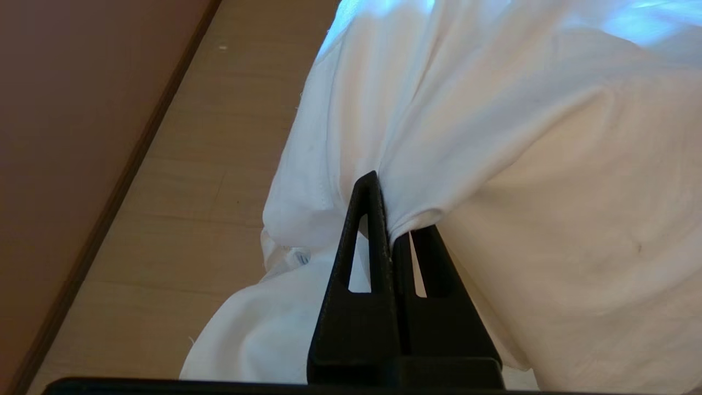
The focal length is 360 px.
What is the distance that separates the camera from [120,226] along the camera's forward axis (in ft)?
3.124

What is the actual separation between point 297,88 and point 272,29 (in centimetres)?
30.1

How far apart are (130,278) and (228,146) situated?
0.445 metres

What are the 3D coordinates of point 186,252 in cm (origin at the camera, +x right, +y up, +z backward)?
(-43.0, -12.9, -92.4)

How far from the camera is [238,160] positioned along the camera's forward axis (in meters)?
1.055

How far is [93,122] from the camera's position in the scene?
0.889m

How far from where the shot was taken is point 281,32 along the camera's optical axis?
1.300 metres

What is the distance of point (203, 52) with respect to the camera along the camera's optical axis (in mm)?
1240

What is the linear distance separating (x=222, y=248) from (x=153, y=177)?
315 mm

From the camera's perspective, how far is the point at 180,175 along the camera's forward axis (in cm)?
102.6

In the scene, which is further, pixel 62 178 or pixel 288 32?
pixel 288 32

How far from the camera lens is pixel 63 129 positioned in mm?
812

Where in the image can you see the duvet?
(520, 164)

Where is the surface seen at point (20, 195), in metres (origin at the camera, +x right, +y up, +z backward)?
(-0.682, 0.014, -0.725)

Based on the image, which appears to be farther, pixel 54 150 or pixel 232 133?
pixel 232 133

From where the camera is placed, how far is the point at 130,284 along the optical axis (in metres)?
0.882

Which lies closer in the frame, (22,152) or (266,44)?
(22,152)

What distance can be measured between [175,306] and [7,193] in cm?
40.4
